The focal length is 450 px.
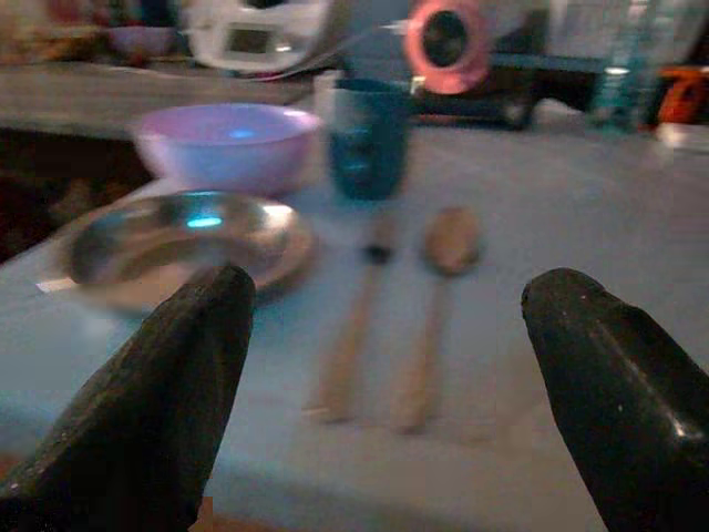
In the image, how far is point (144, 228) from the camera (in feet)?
0.962

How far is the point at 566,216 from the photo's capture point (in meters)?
0.370

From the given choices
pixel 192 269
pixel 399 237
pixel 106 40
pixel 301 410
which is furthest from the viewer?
pixel 106 40

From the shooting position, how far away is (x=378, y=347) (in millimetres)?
221

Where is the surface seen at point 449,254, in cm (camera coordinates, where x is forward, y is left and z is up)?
(30.0, -6.3, 0.5)

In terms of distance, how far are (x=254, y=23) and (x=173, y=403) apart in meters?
0.930

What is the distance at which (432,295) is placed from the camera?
0.261m

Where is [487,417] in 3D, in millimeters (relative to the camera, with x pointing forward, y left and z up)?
(186, -56, -65)

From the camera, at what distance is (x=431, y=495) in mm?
156

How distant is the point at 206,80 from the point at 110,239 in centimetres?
66.4

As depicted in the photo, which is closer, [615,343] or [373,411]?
[615,343]

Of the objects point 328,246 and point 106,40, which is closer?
point 328,246

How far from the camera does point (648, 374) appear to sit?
0.063 metres

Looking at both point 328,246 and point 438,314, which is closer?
point 438,314

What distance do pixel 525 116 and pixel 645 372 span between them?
0.647m

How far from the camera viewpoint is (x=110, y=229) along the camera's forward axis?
0.277 m

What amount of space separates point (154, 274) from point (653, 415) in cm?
25.6

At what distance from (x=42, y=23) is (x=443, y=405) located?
1174 millimetres

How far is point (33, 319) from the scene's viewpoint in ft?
0.740

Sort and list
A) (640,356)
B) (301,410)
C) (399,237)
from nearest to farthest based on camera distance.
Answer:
(640,356)
(301,410)
(399,237)

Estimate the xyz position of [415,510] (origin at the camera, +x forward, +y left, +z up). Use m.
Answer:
(0.152, -0.021, -0.084)

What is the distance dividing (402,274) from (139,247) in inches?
6.59

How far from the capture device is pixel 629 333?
70 mm
